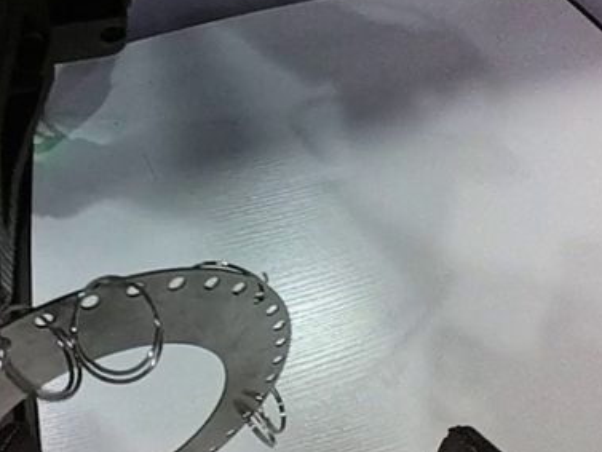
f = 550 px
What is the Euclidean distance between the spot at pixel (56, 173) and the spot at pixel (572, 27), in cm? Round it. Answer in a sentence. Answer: The vector from the spot at pixel (56, 173) to the spot at pixel (572, 27) has a length of 63 cm.
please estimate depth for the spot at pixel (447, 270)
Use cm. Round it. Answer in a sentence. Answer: The spot at pixel (447, 270) has a depth from the camera of 42 cm.
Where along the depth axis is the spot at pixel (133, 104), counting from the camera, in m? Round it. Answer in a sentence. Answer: In this image, the depth of the spot at pixel (133, 104) is roughly 0.55 m.
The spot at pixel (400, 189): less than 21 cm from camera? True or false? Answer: false
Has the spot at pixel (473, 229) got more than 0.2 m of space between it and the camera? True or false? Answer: true
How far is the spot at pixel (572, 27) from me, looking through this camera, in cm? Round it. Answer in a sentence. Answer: From the viewpoint of this photo, the spot at pixel (572, 27) is 61 cm away.
